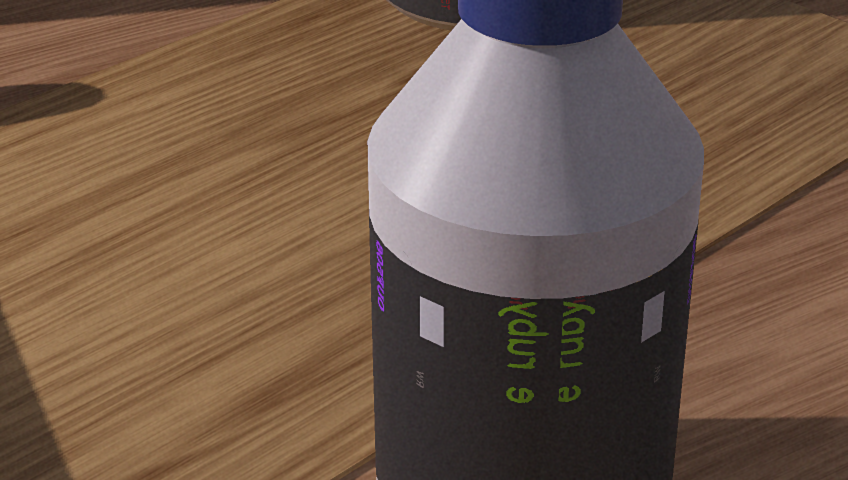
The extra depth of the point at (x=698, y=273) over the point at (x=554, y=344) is 14 centimetres.
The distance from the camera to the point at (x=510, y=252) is 30 centimetres.
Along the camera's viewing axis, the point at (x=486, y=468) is 33 centimetres out.
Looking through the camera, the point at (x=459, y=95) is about 30 centimetres away.
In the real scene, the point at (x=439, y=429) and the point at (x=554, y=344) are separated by 3 centimetres, point to point.
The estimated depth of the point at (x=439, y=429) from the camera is 33 centimetres.
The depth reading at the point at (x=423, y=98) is 31 centimetres.
